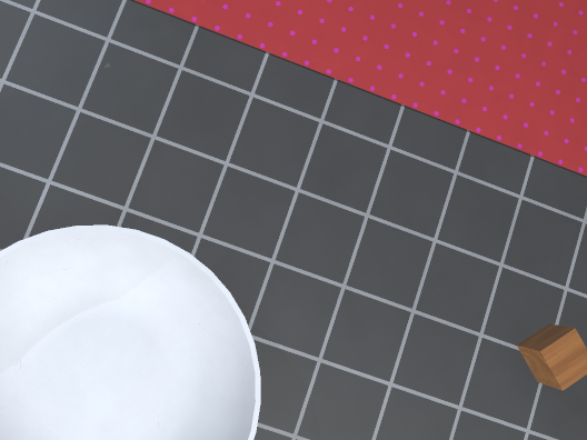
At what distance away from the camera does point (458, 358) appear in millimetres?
384

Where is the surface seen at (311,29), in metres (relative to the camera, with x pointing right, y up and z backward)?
(0.034, 0.355, -1.077)

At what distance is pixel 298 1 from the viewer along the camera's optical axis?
1.077 m

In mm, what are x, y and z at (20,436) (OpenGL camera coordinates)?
(-157, -124, -336)

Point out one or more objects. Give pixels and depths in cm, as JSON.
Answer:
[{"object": "bowl", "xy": [89, 356], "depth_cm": 34.6}, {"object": "block", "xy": [557, 356], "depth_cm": 36.4}]

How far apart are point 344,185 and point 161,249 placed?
0.415ft

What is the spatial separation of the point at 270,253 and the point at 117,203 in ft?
0.330

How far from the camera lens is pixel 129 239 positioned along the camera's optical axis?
326mm

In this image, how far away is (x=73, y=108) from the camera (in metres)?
0.360

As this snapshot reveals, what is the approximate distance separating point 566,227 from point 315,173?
0.178 metres

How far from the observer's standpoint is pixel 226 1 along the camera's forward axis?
105.7 centimetres

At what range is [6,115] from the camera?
35.4 cm

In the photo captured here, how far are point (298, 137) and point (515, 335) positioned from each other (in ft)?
0.639

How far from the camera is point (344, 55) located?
1.082 metres

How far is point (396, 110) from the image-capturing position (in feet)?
1.283
